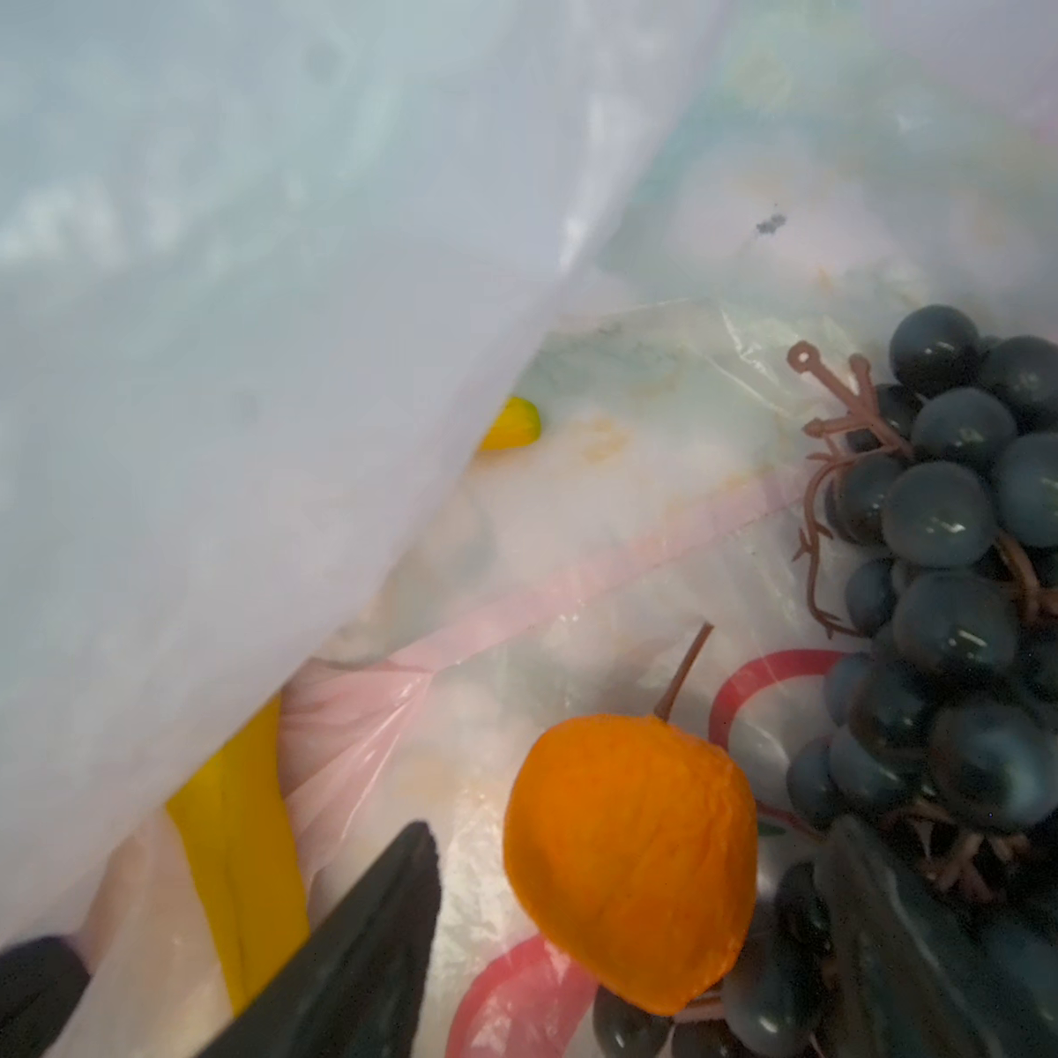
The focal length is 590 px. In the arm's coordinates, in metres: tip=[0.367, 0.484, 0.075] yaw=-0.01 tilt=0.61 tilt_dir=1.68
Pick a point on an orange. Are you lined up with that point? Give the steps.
Orange: pixel (630, 861)
Where the gripper would land if lowered straight down: (623, 832)
Gap right in the image ≈ 0.002 m
Gap up in the image ≈ -0.004 m
Image right, in the arm's axes = (cos(yaw), sin(yaw)) = (cos(-0.01), sin(-0.01)) = (1.000, -0.010)
Image up, in the arm's axes = (-sin(yaw), cos(yaw)) = (0.010, 1.000)
Move = gap right × image right + gap up × image up = 0.002 × (1.000, -0.010) + (-0.004) × (0.010, 1.000) = (0.002, -0.004) m
New position = tip + move = (0.367, 0.484) + (0.002, -0.004) = (0.369, 0.480) m
Distance to move = √(0.002² + (-0.004)²) = 0.004 m
Lined up (within 0.02 m)? 0.004 < 0.02, so yes
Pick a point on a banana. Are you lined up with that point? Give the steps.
Banana: pixel (234, 845)
Where the gripper would land if lowered straight down: (623, 832)
Gap right in the image ≈ -0.085 m
Gap up in the image ≈ -0.012 m
Image right, in the arm's axes = (cos(yaw), sin(yaw)) = (cos(-0.01), sin(-0.01)) = (1.000, -0.010)
Image up, in the arm's axes = (-sin(yaw), cos(yaw)) = (0.010, 1.000)
Move = gap right × image right + gap up × image up = -0.085 × (1.000, -0.010) + (-0.012) × (0.010, 1.000) = (-0.085, -0.011) m
New position = tip + move = (0.367, 0.484) + (-0.085, -0.011) = (0.282, 0.473) m
Distance to move = √((-0.085)² + (-0.011)²) = 0.086 m
Lined up (within 0.02 m)? 0.086 ≥ 0.02, so no
